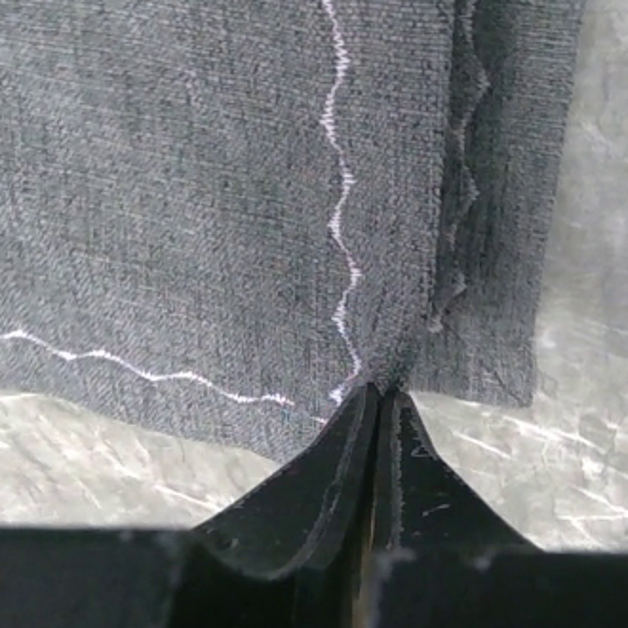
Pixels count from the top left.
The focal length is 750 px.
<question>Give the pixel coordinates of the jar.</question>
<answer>not in frame</answer>
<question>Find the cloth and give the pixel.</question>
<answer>column 189, row 111</answer>
